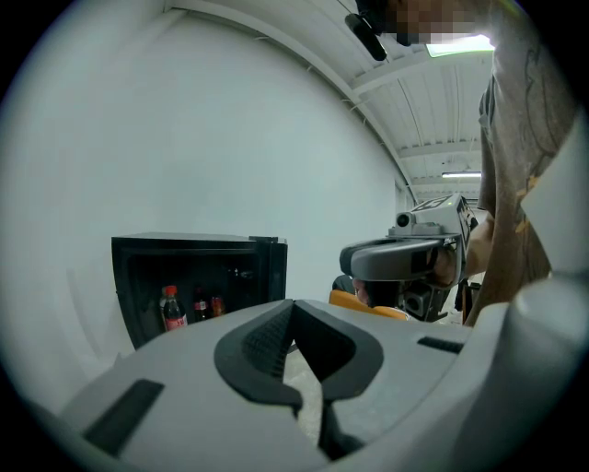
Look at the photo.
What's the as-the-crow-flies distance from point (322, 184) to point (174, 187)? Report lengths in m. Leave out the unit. 0.990
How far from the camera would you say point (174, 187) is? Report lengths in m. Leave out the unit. 0.477
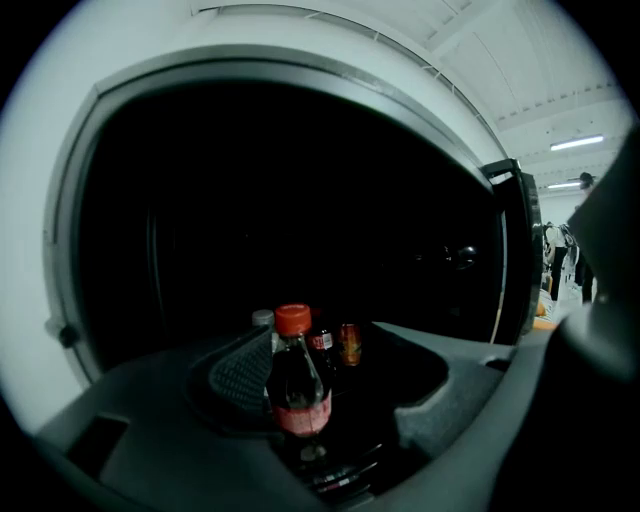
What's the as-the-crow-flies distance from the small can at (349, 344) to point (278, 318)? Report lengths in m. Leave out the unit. 0.299
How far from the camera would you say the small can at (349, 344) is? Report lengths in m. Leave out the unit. 0.335
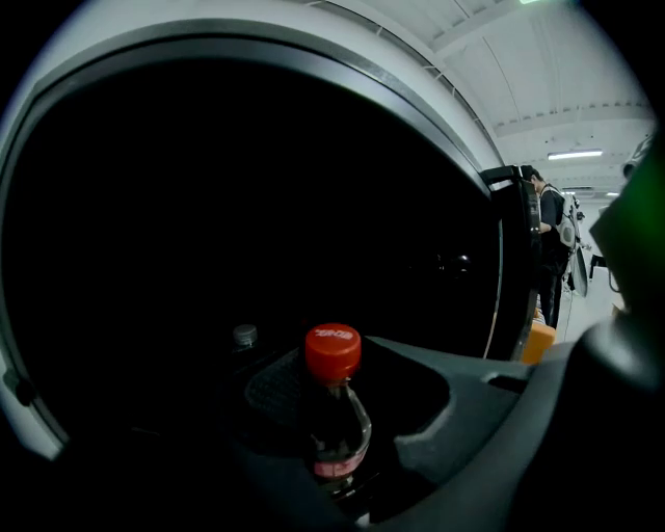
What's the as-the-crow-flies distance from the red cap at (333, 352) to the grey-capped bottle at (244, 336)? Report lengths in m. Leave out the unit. 0.210
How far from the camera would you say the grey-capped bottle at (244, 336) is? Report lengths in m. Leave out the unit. 0.216
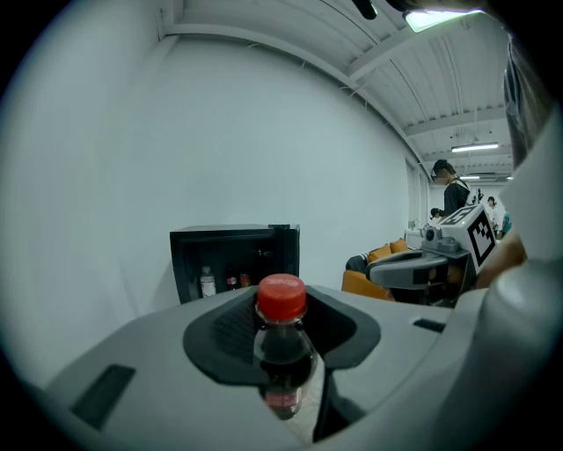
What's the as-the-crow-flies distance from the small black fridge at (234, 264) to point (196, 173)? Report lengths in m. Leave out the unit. 0.552
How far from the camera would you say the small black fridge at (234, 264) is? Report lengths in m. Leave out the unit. 0.689
